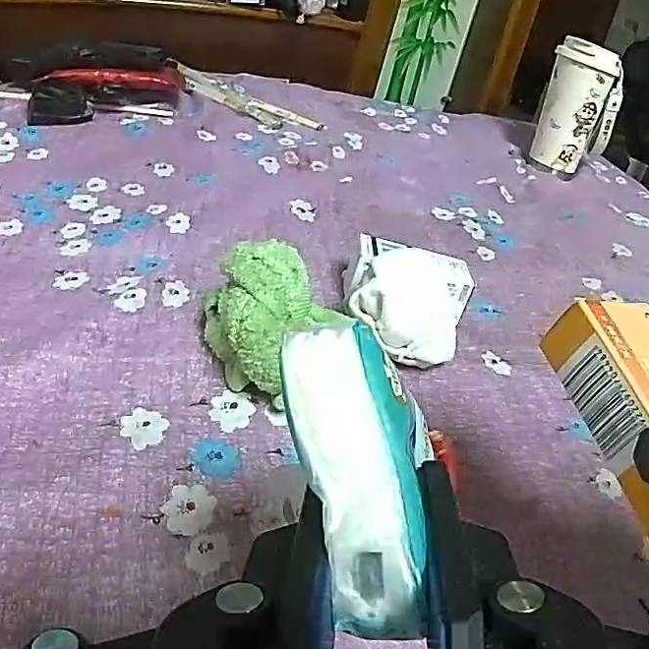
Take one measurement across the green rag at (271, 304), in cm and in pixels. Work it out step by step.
Physical span ≈ 7.0 cm
Endpoints: (223, 372), (304, 260)
Span in pixels = √((304 − 223)² + (372 − 260)²) = 138 px
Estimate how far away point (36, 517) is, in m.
0.200
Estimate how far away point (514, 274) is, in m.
0.487
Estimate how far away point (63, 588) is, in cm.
18.2
